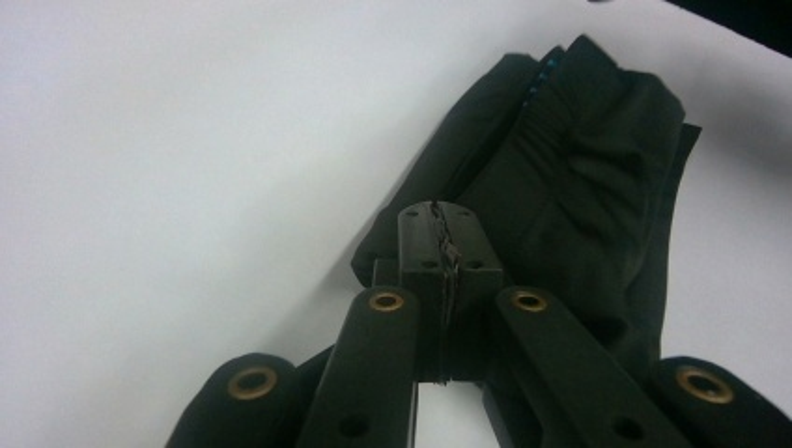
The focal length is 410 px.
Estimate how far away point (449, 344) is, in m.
0.09
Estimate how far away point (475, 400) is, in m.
0.16
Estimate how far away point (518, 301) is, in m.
0.07
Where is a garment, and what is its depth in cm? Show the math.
Position in the image: (559, 146)
Edge pixels: (427, 144), (669, 228)
Span in the image = √((669 − 427)² + (228 − 144)²) = 256 px
Real span ≈ 13.7 cm
Distance from the camera = focal length × real span / span in the image = 410 × 13.7 / 256 = 21.9 cm
